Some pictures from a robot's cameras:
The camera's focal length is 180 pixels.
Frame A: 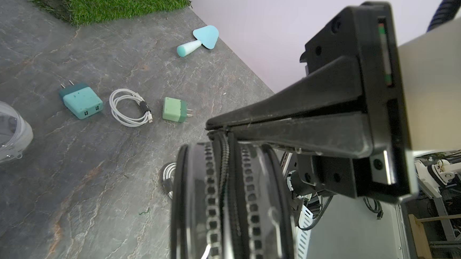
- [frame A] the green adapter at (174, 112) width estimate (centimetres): 5.0
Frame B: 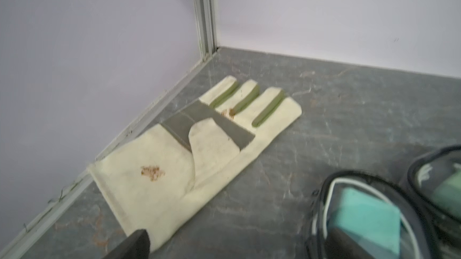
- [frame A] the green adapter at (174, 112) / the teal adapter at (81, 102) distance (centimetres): 14.8
